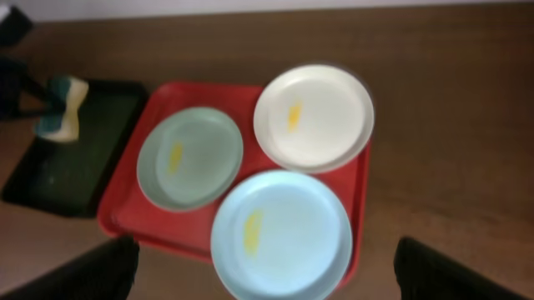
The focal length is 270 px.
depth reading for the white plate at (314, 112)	44.8 centimeters
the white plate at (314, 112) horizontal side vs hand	right
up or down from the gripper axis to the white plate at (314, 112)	down
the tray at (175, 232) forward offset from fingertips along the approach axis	25.0 centimeters
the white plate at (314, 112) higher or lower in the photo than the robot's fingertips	higher
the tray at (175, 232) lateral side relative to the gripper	left
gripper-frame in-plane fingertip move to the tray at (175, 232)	left 13.8 centimeters / down 21.6 centimeters
